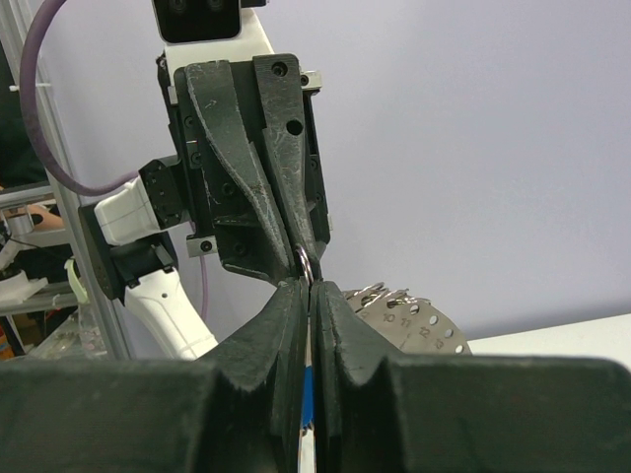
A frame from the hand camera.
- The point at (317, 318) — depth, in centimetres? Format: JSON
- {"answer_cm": 11.5}
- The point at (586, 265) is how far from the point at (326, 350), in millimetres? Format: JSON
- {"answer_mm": 840}
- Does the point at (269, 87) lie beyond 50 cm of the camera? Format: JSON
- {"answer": false}
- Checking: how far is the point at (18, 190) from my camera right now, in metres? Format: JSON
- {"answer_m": 0.777}
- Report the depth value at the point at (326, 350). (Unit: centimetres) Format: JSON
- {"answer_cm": 8.8}
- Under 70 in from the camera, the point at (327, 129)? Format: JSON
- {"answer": true}
